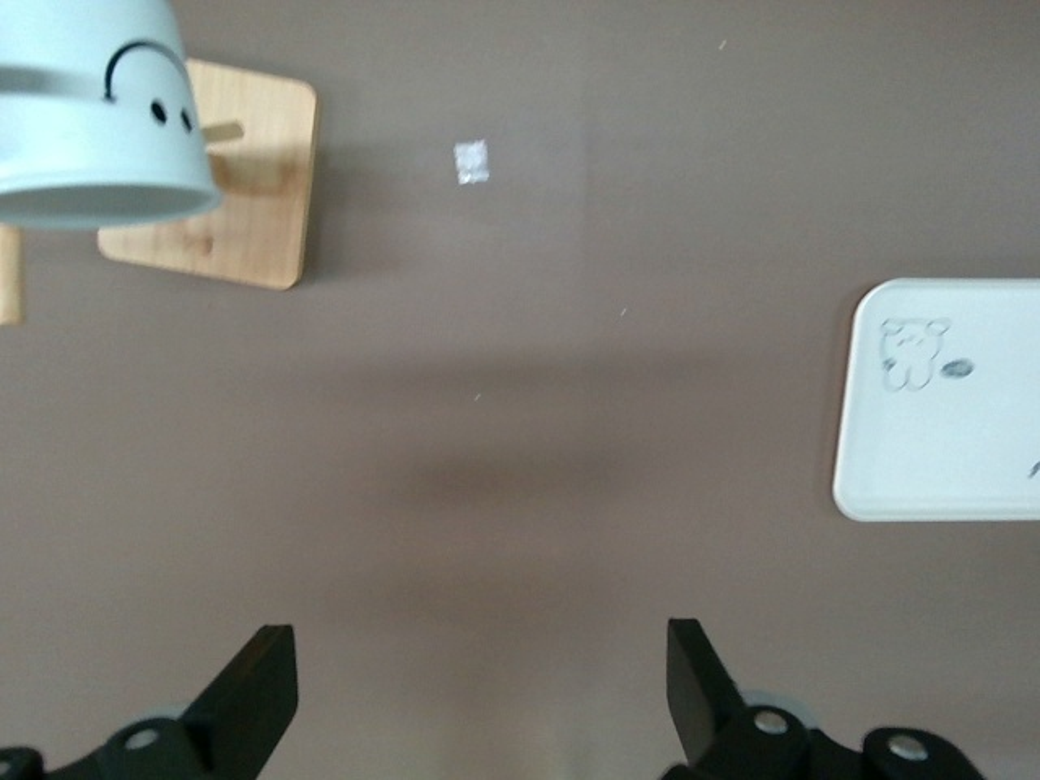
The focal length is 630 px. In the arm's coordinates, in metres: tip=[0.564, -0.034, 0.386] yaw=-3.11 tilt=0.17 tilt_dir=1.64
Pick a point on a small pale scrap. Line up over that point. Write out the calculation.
Small pale scrap: pixel (472, 155)
Where the gripper would land: (509, 354)
Error right in the picture ≈ -0.026 m
Error up in the picture ≈ 0.163 m
Picture right, in the arm's axes = (cos(yaw), sin(yaw)) = (cos(-3.11), sin(-3.11)) = (-1.000, -0.032)
Picture up, in the arm's axes = (-sin(yaw), cos(yaw)) = (0.032, -1.000)
Move = error right × picture right + error up × picture up = -0.026 × (-1.000, -0.032) + 0.163 × (0.032, -1.000) = (0.031, -0.162) m
Goal = tip + move = (0.564, -0.034) + (0.031, -0.162) = (0.595, -0.196) m
Distance to move = √(0.031² + (-0.162)²) = 0.165 m
Already lined up (within 0.02 m)? 0.165 ≥ 0.02, so no
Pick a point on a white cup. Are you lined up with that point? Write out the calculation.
White cup: pixel (103, 147)
Where the gripper would land: (509, 354)
Error right in the picture ≈ -0.144 m
Error up in the picture ≈ 0.137 m
Picture right, in the arm's axes = (cos(yaw), sin(yaw)) = (cos(-3.11), sin(-3.11)) = (-1.000, -0.032)
Picture up, in the arm's axes = (-sin(yaw), cos(yaw)) = (0.032, -1.000)
Move = error right × picture right + error up × picture up = -0.144 × (-1.000, -0.032) + 0.137 × (0.032, -1.000) = (0.148, -0.132) m
Goal = tip + move = (0.564, -0.034) + (0.148, -0.132) = (0.712, -0.166) m
Distance to move = √(0.148² + (-0.132)²) = 0.198 m
Lined up (within 0.02 m)? 0.198 ≥ 0.02, so no
